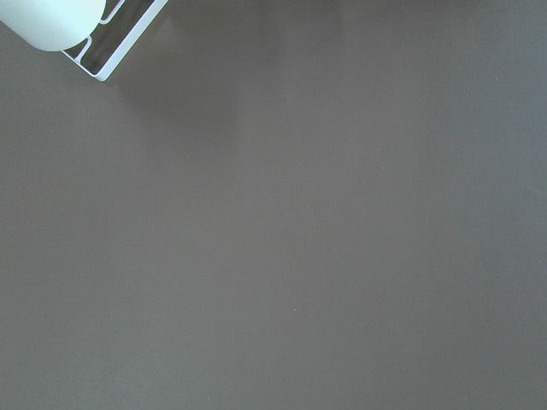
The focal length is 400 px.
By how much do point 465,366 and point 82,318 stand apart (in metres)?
0.345

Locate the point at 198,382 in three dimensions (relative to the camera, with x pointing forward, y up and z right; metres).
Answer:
(0.359, -0.158, -0.068)

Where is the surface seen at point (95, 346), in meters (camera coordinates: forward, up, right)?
(0.367, -0.129, -0.165)

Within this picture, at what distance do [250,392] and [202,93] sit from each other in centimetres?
27.3

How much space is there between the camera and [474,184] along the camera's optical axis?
342 millimetres

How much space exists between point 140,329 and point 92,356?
0.173 feet

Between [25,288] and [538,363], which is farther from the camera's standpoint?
[25,288]

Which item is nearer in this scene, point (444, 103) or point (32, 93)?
point (444, 103)

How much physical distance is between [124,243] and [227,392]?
165mm

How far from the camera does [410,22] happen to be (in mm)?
348

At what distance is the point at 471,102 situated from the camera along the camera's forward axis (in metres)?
0.343

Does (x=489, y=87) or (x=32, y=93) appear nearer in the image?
(x=489, y=87)

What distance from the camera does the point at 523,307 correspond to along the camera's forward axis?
339 mm

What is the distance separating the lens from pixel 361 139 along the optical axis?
350 millimetres

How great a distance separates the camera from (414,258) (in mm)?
346

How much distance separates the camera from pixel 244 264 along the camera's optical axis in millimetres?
357

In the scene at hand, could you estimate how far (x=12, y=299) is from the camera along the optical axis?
0.373 meters

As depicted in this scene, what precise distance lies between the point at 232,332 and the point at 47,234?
195mm

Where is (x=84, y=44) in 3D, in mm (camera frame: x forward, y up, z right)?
(359, 147, -172)

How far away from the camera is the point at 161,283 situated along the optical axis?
36.2cm

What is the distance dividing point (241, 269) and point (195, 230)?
5.5cm
